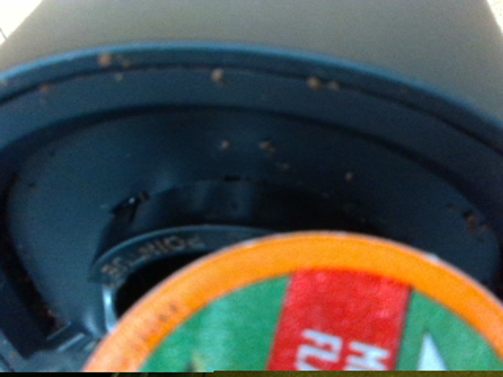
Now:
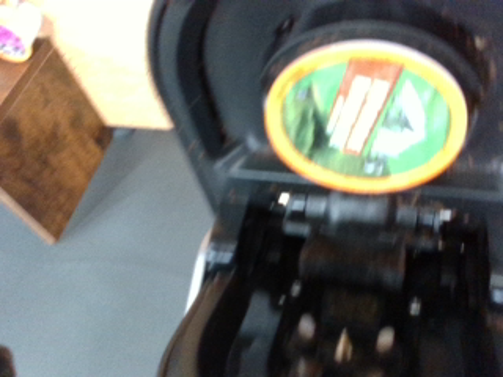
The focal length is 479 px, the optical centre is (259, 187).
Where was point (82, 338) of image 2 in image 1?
out of view
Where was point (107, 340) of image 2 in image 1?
out of view
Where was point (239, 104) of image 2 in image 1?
[70, 286]
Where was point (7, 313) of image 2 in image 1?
out of view
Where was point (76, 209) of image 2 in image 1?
out of view
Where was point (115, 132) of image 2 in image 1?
out of view
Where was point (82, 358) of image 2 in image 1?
out of view
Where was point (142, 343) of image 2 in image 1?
out of view
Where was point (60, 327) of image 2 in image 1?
out of view
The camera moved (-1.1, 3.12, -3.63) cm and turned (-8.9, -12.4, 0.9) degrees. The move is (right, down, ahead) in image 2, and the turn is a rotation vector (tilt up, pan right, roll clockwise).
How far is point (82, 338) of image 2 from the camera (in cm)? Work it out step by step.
Same point in image 1: out of view, so can't triangulate
Depth ≈ 45.8 cm
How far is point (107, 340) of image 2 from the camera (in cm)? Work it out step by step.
Same point in image 1: out of view, so can't triangulate
Depth ≈ 45.1 cm
